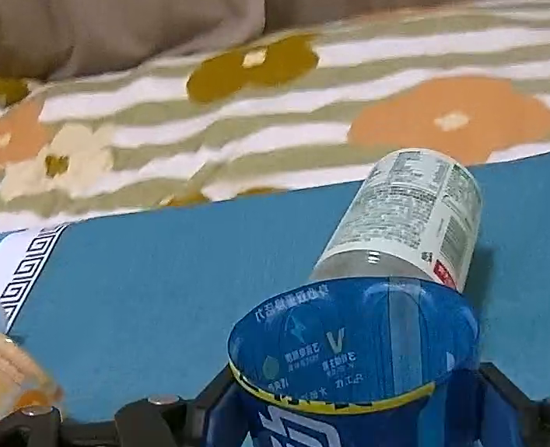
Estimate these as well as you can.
Which object, pixel [221, 326] or pixel [40, 371], has more distance to the camera? Answer: pixel [221, 326]
Does pixel [544, 160] lie farther from the camera than pixel [495, 424]? Answer yes or no. Answer: Yes.
Tell me if pixel [447, 336] is beyond 30 centimetres from the camera. Answer yes or no. Answer: No.
